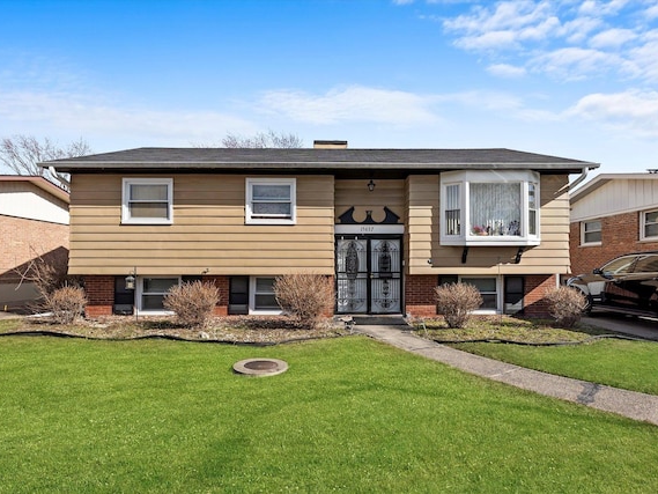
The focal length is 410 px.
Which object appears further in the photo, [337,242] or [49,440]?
[337,242]

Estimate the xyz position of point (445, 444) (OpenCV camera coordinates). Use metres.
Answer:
(1.10, 1.86, 3.94)

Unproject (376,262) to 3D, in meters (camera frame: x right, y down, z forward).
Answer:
(1.32, 0.42, 11.63)

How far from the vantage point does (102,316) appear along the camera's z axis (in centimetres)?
1077

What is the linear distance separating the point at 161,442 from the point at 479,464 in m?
2.91

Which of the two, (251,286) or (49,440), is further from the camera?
(251,286)

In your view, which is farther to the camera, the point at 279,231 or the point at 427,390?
the point at 279,231

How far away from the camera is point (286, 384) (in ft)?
18.4

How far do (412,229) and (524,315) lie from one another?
3899 mm

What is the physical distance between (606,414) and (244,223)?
8493 millimetres

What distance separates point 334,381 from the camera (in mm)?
5746

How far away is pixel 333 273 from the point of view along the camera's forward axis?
35.9 ft

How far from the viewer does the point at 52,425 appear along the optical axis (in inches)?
168

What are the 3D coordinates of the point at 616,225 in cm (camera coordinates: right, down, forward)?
(1128, -86, 1656)

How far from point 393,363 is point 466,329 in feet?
11.9

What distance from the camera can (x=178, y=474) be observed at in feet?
11.0

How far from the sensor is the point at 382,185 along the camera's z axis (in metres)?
11.6

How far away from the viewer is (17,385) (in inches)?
214

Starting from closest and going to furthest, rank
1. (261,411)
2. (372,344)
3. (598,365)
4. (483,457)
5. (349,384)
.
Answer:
(483,457) < (261,411) < (349,384) < (598,365) < (372,344)

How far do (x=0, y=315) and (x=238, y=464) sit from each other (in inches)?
458

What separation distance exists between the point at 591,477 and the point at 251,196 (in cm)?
919

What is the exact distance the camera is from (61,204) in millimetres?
18061

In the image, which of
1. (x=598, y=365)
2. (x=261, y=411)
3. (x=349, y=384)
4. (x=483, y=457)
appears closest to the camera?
(x=483, y=457)
